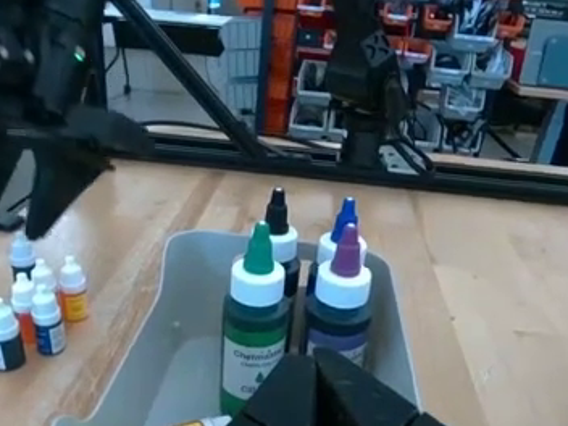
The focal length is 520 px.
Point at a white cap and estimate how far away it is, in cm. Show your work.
Pixel: (2, 323)
Edge pixels: (3, 300), (3, 341)
Size in pixels = 341 - 300 = 41 px
Real size ≈ 2.5 cm
Distance from the camera = focal length · real size / size in pixels = 520 · 2.5 / 41 = 31.7 cm
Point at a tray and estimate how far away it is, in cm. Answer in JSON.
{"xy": [163, 388], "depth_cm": 32.2}
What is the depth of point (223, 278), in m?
0.36
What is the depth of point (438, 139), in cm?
220.1
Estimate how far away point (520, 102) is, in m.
2.34
